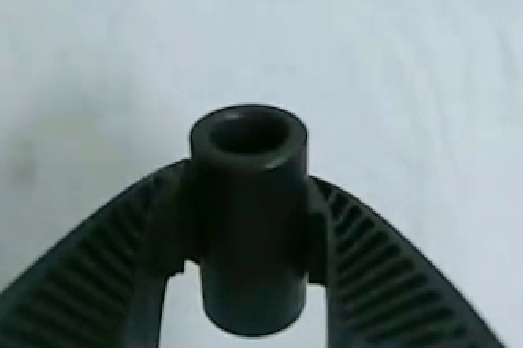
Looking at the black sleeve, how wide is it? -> 2.1 centimeters or so.
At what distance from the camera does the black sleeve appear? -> Roughly 11.8 centimeters.
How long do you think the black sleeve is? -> Approximately 4.2 centimeters.
